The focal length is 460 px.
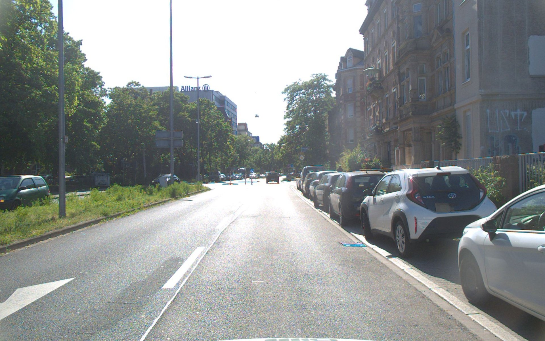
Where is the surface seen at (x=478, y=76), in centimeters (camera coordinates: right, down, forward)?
(917, -397, 2082)

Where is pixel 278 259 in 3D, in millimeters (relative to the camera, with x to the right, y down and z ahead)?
(17, 1558, 8223)

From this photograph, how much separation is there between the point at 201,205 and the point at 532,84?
15.9m

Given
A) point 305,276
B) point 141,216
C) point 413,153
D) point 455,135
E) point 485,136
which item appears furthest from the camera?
point 413,153

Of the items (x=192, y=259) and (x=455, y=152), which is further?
(x=455, y=152)

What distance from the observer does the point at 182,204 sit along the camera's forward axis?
21889 mm

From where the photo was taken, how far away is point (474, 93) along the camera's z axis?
2140cm

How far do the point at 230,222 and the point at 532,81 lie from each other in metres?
15.5

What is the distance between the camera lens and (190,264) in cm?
761

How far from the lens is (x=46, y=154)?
44.9 metres

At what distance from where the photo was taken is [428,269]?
731 cm

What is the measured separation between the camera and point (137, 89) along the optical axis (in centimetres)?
7466

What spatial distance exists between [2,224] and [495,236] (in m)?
11.3

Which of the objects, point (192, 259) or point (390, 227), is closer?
point (192, 259)

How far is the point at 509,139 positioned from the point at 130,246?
58.8 ft

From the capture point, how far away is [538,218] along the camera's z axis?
14.0 ft

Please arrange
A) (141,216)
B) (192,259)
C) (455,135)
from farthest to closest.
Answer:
(455,135), (141,216), (192,259)

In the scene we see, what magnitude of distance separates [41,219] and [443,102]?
21.3 metres

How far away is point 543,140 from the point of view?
2071cm

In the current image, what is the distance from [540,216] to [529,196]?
30cm

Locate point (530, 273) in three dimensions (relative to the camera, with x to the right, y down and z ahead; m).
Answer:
(2.35, 0.93, 4.23)

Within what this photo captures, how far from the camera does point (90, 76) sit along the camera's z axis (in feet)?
158
